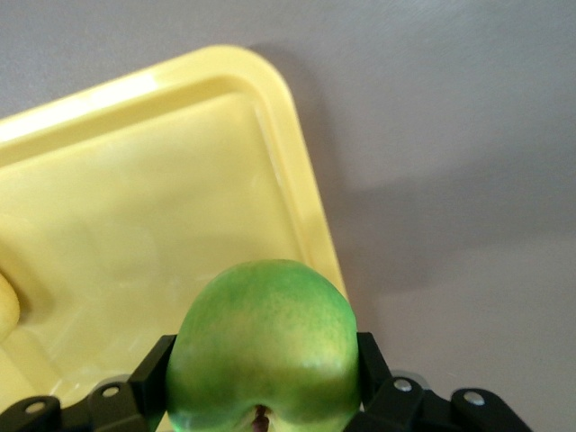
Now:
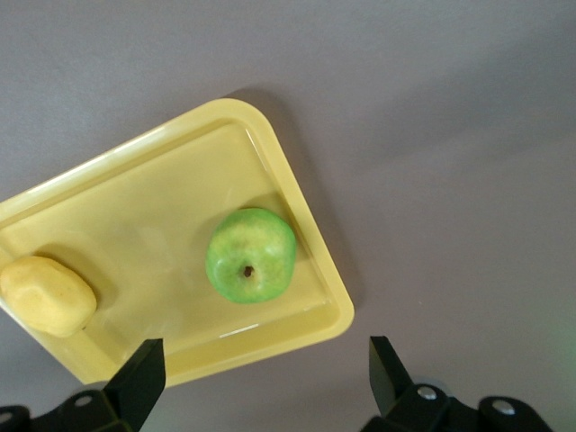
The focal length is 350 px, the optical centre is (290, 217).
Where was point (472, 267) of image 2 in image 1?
[531, 338]
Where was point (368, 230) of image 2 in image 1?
[401, 269]
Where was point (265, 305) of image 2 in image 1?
hidden
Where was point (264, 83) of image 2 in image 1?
[289, 40]
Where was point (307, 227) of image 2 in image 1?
[321, 253]
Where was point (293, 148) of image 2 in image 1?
[317, 140]
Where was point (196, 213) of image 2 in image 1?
[170, 214]
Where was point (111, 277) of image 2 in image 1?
[46, 284]
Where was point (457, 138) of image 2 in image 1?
[548, 157]
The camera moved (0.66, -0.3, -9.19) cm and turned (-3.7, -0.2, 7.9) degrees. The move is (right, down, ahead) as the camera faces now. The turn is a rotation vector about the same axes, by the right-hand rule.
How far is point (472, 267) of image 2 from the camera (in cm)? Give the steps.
Match in image 1: (531, 338)
Lens distortion: small
Corrected for the turn = (531, 338) rotated by (3.7, 0.2, -7.9) degrees = (541, 280)
Parallax in x = 541 - 472 = 69 px
Pixels from centre = 541 - 290 = 251 px
Depth = (focal length * move right - pixels from centre * move ahead) / parallax = (350 * 0.66 - 251 * (-9.19)) / 69 = (231 - (-2306.69)) / 69 = 2537.69 / 69 = 36.8 cm
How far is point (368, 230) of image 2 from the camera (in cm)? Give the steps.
Match in image 1: (401, 269)
Lens distortion: small
Corrected for the turn = (401, 269) rotated by (3.7, 0.2, -7.9) degrees = (406, 230)
Parallax in x = 406 - 368 = 38 px
Pixels from centre = 406 - 290 = 116 px
Depth = (focal length * move right - pixels from centre * move ahead) / parallax = (350 * 0.66 - 116 * (-9.19)) / 38 = (231 - (-1066.04)) / 38 = 1297.04 / 38 = 34.1 cm
